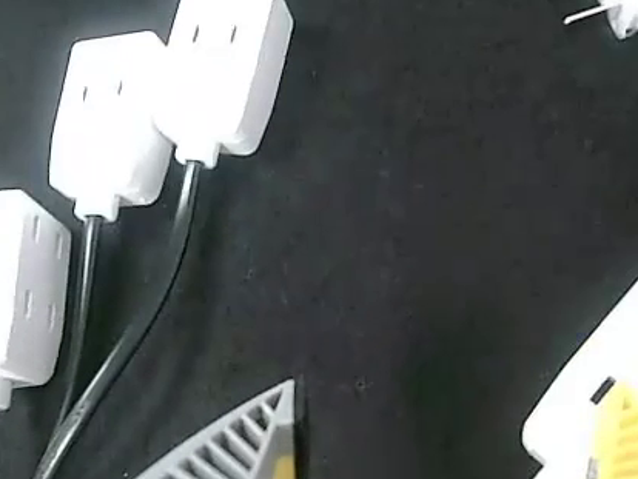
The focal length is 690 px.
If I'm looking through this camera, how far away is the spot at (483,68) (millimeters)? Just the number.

214

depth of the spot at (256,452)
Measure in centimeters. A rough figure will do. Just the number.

11

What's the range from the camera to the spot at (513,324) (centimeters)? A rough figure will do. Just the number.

18

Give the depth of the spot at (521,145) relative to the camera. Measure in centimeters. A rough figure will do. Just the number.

20

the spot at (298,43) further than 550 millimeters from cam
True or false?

False.

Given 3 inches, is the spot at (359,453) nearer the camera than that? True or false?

False.

